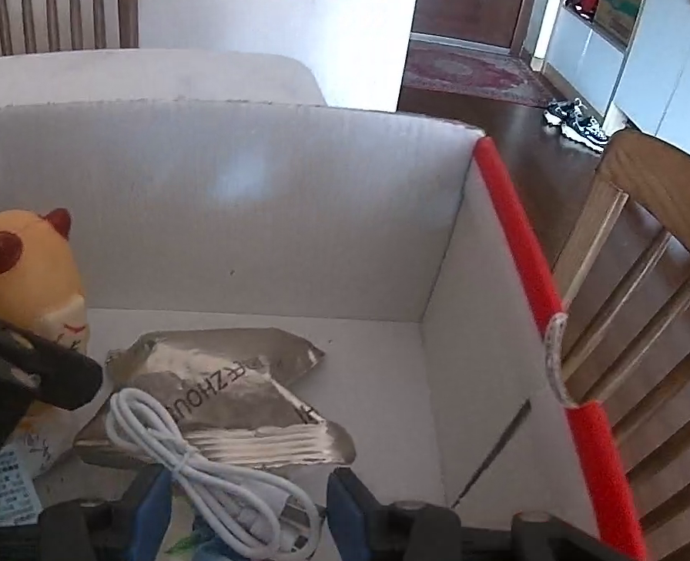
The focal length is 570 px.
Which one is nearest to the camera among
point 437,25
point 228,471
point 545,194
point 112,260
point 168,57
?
point 228,471

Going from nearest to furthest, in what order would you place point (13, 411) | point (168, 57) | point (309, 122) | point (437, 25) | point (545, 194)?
point (13, 411) → point (309, 122) → point (168, 57) → point (545, 194) → point (437, 25)

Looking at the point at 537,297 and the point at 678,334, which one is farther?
the point at 678,334

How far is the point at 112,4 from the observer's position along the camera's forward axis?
970 millimetres

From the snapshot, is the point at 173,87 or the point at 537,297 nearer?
the point at 537,297

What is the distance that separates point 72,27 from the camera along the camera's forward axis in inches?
39.54

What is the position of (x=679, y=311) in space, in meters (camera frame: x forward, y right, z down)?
(0.494, 0.330, 0.020)

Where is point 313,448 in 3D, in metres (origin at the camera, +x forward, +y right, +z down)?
(0.174, -0.009, 0.052)

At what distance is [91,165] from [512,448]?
0.183 meters

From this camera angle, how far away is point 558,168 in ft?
6.742

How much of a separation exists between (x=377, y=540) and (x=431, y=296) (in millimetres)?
177

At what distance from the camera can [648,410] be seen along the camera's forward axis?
1.707 feet

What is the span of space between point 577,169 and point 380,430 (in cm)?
211.5

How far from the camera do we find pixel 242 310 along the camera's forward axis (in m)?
0.268

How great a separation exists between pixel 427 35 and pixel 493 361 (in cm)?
289.9

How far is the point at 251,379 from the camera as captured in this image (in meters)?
0.180

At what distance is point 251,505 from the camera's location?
0.450 feet

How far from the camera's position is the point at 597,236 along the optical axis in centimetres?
56.8

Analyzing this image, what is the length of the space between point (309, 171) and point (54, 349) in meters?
0.118

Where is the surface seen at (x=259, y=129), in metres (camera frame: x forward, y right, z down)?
(0.207, -0.030, -0.057)

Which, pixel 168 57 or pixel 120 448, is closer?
pixel 120 448

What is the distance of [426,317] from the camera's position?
0.272 meters

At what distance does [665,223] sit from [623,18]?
6.873ft
